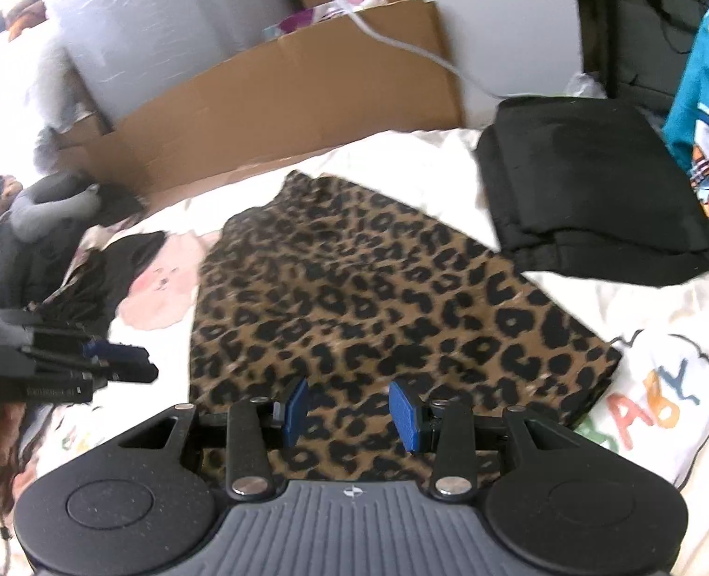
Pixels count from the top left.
How far does the point at (163, 49) lie from the point of view of this shot? Roughly is fine. Tell me briefly.
Answer:
Estimated at 50 cm.
What depth does the camera see the point at (523, 275) at? Roughly is fine. Tell me briefly.
Answer:
About 25 cm from the camera.
Which sits closer to the camera, the point at (195, 249) or the point at (445, 406), in this frame? Tell me briefly.
Answer:
The point at (445, 406) sits closer.
